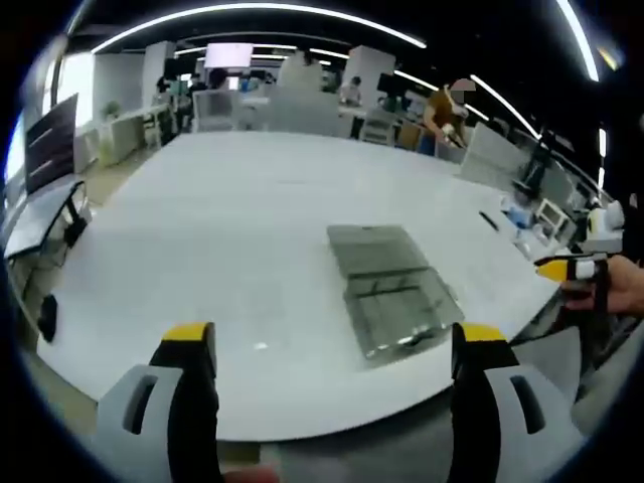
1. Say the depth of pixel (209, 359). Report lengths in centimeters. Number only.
6.9
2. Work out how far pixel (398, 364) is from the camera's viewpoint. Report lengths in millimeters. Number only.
241
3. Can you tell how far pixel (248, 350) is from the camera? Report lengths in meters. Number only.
0.223
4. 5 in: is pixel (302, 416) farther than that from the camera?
Yes.
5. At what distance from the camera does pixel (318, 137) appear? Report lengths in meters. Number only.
1.076
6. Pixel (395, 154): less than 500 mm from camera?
No.
